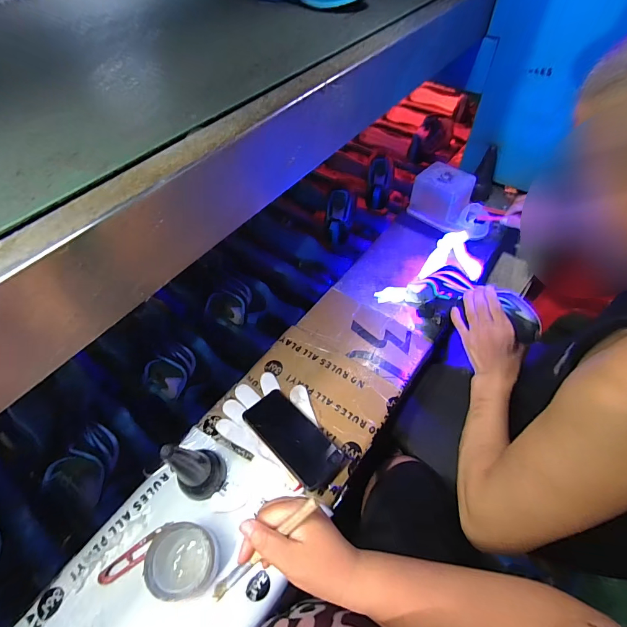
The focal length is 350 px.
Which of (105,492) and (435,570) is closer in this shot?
(435,570)

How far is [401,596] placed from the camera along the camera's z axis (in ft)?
1.074

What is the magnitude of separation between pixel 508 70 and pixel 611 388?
0.789 metres

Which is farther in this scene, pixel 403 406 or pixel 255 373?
pixel 403 406

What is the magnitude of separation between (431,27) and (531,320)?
49.5cm

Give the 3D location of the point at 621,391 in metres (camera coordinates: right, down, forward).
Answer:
(0.287, 0.073, 0.330)

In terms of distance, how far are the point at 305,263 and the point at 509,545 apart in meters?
0.803

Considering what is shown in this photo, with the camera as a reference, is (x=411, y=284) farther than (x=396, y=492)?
Yes

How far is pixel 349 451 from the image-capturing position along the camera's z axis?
569 mm

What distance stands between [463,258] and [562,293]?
550 millimetres

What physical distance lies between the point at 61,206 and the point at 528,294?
138.7 centimetres

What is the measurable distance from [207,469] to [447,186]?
77.0cm

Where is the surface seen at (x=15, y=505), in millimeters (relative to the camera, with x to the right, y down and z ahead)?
(-473, 305, 561)

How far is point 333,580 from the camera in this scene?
1.064ft

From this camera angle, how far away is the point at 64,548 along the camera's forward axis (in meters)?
0.540

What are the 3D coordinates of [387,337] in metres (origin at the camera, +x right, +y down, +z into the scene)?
(0.147, 0.049, 0.702)

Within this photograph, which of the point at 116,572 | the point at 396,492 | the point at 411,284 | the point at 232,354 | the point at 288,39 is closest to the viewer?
the point at 116,572

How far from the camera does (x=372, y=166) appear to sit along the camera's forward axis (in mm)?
993

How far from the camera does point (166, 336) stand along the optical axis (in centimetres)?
72.7

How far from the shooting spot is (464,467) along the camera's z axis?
1.590 feet

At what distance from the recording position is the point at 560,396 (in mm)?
381

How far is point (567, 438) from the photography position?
0.360m

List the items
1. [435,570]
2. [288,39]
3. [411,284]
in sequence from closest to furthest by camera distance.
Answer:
[435,570] < [288,39] < [411,284]
